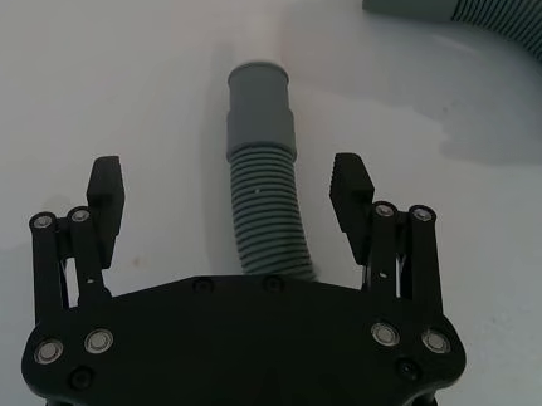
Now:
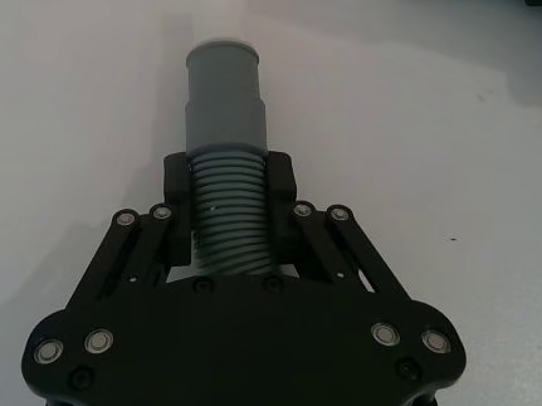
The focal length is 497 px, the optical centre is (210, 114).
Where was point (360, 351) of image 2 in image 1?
on the gripper
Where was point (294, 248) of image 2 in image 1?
moved
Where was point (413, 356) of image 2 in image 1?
on the gripper
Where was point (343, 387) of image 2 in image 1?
on the gripper
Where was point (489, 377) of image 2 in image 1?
hidden
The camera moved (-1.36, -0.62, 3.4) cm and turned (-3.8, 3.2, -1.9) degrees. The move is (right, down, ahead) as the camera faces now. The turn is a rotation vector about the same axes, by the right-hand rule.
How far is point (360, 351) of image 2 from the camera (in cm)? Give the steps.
Same point in image 1: it moves with the camera, so can't triangulate
Estimated depth: about 9.8 cm
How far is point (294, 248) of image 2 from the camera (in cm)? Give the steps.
Same point in image 1: it moved, so can't triangulate
Estimated depth: about 14.5 cm
